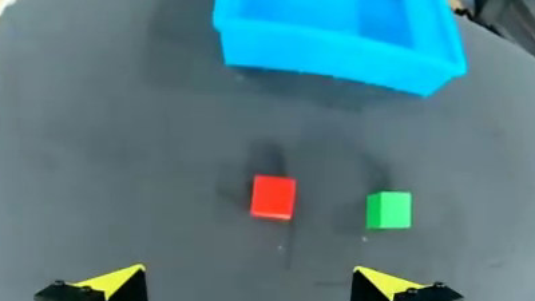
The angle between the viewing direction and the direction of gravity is 14 degrees.
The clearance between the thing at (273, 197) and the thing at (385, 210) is 7 cm.
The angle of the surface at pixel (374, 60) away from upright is 7 degrees.
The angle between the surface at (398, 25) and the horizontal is 4 degrees.
